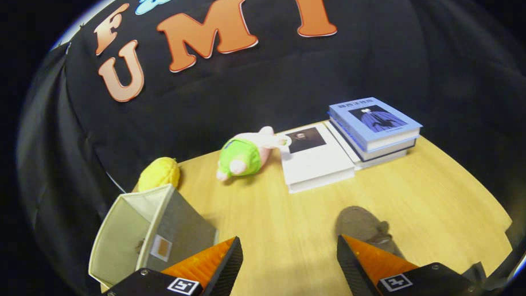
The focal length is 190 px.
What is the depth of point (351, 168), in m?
0.413
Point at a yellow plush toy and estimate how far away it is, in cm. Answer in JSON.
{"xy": [159, 174], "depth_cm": 49.2}
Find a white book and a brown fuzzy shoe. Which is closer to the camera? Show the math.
White book: pixel (318, 165), depth: about 43.4 cm
Brown fuzzy shoe: pixel (358, 224), depth: about 26.1 cm
Compare the depths: 26.1 < 43.4
Answer: brown fuzzy shoe
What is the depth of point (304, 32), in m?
0.537
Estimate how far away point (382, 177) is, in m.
0.401
